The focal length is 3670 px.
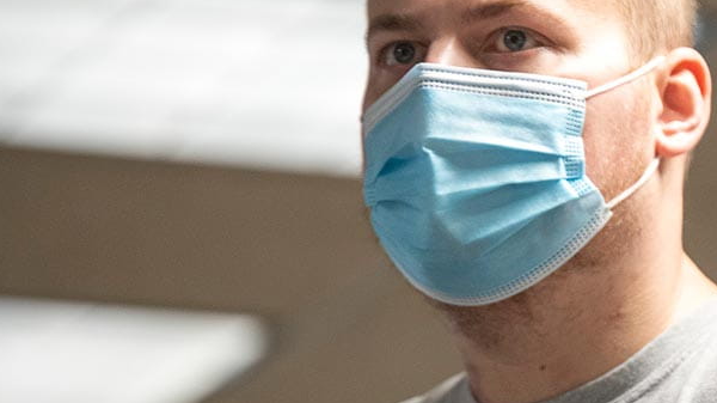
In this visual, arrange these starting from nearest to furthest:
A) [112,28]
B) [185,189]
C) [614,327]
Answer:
[614,327] < [112,28] < [185,189]

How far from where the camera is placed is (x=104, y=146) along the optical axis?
9.36 meters

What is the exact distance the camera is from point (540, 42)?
3.12m

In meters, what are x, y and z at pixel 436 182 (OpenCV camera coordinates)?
(0.07, -0.02, 3.31)

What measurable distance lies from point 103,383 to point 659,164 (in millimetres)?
9520

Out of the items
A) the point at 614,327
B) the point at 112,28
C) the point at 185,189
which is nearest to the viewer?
the point at 614,327

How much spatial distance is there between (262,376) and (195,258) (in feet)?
6.26

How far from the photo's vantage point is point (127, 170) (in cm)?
957

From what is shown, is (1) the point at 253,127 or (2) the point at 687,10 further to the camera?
(1) the point at 253,127

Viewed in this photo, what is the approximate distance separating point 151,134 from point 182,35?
1.06 m

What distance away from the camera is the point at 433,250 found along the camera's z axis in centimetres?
321

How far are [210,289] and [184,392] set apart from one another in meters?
1.91

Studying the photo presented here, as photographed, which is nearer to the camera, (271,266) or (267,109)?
(267,109)

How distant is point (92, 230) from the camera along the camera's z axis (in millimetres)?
10221

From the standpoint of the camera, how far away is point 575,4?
10.0 feet

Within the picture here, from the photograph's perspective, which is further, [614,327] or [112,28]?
[112,28]

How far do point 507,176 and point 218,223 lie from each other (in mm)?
6797

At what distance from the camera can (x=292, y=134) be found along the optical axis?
926cm

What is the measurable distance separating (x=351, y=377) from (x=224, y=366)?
0.43 m

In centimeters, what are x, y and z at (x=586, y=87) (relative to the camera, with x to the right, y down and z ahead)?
(20, -10, 316)

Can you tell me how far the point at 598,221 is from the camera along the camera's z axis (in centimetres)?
312

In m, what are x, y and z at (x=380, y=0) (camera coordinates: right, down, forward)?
(0.02, -0.17, 3.14)

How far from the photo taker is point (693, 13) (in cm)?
337
